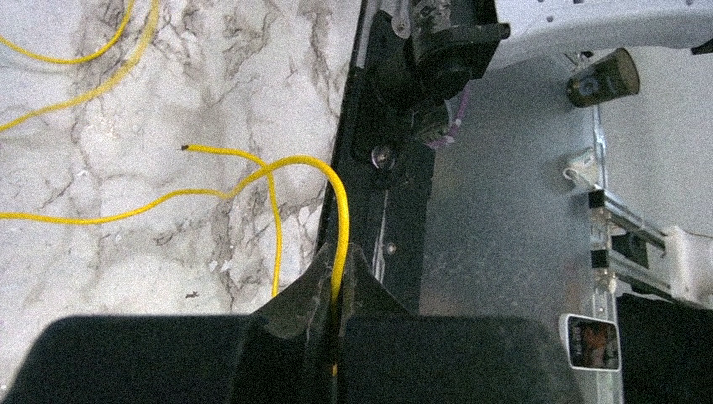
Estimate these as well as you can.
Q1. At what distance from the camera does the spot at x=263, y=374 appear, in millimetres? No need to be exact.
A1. about 39 mm

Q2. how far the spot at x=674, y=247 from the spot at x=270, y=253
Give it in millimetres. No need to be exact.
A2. about 853 mm

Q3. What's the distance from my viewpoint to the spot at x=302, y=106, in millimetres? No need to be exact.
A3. about 357 mm

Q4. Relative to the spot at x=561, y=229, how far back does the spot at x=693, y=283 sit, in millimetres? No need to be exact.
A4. about 143 mm

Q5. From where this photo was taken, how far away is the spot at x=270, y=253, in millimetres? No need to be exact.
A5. about 311 mm

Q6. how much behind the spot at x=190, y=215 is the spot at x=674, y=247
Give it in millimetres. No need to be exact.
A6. about 467 mm

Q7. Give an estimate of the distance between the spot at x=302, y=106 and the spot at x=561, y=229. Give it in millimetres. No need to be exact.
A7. about 467 mm

